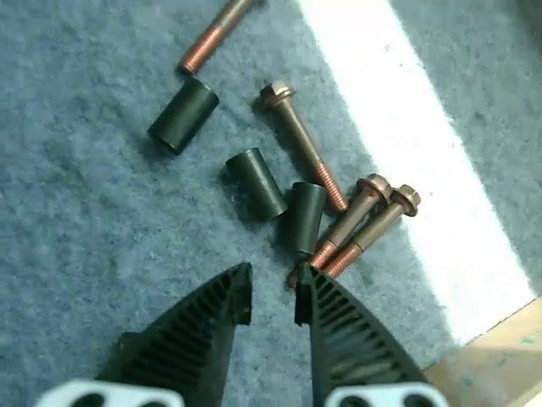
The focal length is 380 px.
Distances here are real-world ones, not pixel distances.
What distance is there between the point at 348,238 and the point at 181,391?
13.9 cm

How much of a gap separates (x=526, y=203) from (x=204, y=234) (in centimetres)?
20.8

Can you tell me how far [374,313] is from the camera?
8.13 inches

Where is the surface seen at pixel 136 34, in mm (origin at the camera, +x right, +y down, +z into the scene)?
(-68, -81, 183)

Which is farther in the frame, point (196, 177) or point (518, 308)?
point (518, 308)

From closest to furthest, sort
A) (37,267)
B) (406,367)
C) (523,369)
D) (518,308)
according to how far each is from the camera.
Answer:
(406,367), (37,267), (523,369), (518,308)

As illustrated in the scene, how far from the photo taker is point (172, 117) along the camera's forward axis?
17.0 centimetres

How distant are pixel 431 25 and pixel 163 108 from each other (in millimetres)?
175

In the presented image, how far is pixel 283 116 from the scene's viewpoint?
192mm

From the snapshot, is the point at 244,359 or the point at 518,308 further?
the point at 518,308

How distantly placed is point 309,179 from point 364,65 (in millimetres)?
77

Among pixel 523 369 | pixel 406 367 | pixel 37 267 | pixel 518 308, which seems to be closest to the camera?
pixel 406 367

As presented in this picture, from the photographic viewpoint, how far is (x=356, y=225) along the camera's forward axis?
19.8 centimetres

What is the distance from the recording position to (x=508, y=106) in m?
0.254

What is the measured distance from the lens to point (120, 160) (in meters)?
0.174

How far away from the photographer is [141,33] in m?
0.184

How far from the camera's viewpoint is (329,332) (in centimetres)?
9.3

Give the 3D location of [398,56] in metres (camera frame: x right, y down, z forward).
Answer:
(0.071, -0.089, 0.230)

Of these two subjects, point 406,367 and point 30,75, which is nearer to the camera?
point 406,367

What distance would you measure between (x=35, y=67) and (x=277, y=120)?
0.112 meters

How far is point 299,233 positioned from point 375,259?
54 millimetres

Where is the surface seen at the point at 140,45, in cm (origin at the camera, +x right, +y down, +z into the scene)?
(-6.7, -7.6, 18.3)

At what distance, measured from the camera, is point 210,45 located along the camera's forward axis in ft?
0.614
